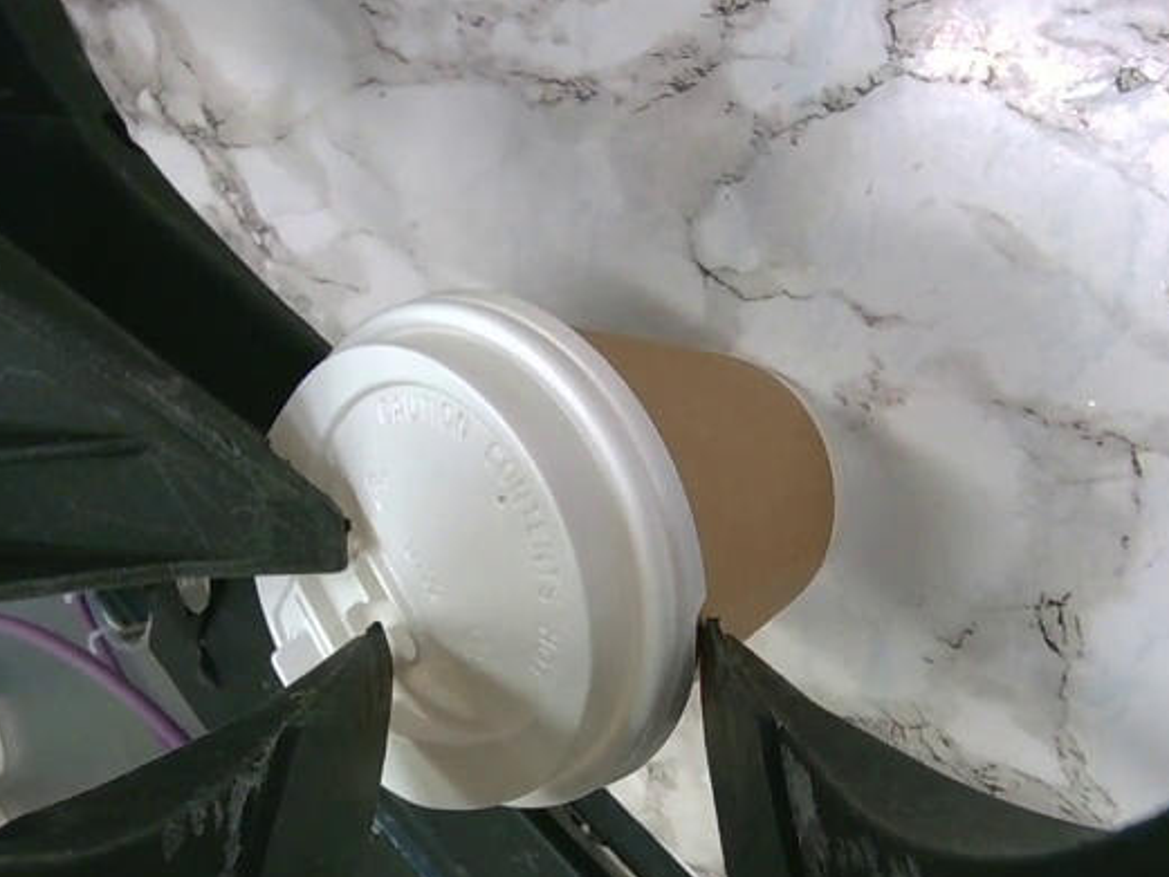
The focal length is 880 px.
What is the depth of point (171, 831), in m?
0.072
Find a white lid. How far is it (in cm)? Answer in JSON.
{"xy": [501, 476], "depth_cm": 12.5}
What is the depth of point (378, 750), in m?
0.135
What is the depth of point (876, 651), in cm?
20.5
